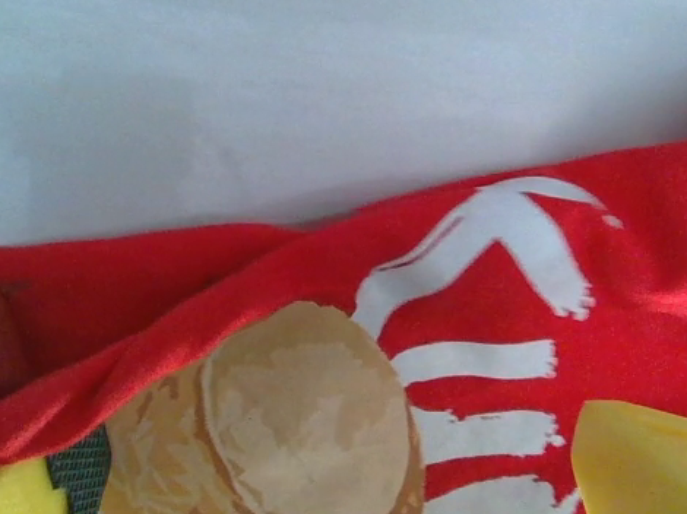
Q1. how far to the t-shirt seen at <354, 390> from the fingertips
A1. About 0.8 cm straight-line.

